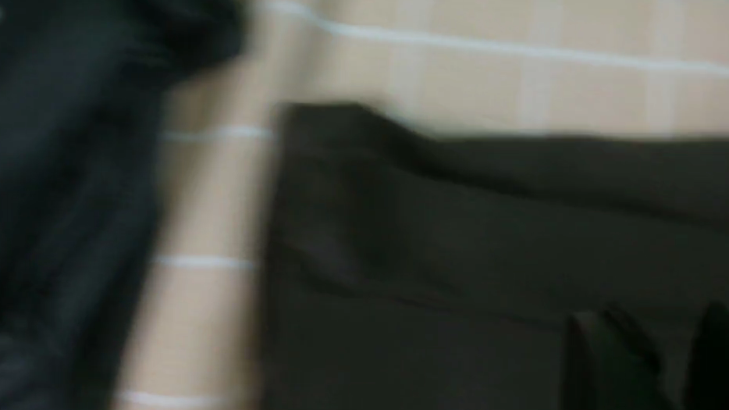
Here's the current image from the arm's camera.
In this picture, how far from the camera is point (33, 315)? A rough figure will do. -> about 0.19m
How far from the camera would you say point (660, 269) is? A rough figure will do. -> about 0.23m
Find the real distance, not the image one, between point (350, 280) and point (55, 102). A rough figure will do. -> about 0.09m
the depth at point (667, 283)? A rough figure will do. -> about 0.23m
depth from camera for point (202, 8)
A rough figure will do. -> about 0.20m
Give me the depth of point (410, 112). A rough figure will do. -> about 0.22m
Could you check which is nearer to the camera, point (55, 102) or point (350, 280)? -> point (55, 102)
